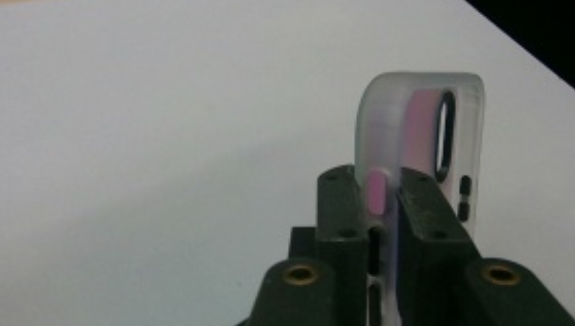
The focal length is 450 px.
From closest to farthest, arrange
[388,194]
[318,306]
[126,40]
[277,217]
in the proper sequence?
[318,306] → [388,194] → [277,217] → [126,40]

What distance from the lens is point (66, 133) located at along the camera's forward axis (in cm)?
27.6

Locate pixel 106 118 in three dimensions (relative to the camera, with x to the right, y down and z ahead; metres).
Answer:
(-0.111, -0.027, 0.289)

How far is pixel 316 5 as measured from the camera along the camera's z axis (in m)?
0.432

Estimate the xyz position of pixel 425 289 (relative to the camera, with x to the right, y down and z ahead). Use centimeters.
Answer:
(2.4, 2.2, 7.5)

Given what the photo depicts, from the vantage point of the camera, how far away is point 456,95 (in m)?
0.123

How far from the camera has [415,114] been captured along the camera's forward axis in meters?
0.113

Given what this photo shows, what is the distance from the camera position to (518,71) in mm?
445

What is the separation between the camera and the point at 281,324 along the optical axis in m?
0.060

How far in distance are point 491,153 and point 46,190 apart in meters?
0.314

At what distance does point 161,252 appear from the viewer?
0.240 m

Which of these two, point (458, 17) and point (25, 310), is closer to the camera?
point (25, 310)

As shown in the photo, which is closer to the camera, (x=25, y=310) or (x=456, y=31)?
(x=25, y=310)

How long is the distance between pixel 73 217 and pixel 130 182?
0.035 m

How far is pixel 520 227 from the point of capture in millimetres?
309

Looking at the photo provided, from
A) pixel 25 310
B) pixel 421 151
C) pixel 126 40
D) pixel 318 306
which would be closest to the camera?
pixel 318 306

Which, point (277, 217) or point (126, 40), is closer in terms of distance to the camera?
point (277, 217)

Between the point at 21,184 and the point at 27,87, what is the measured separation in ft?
0.244

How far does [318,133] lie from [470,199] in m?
0.186

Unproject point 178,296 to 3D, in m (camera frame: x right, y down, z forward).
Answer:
(-0.054, 0.066, 0.227)

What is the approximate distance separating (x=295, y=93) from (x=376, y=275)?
0.835 ft

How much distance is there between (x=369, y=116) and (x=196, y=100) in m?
0.232

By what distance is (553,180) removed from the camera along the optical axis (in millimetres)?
349
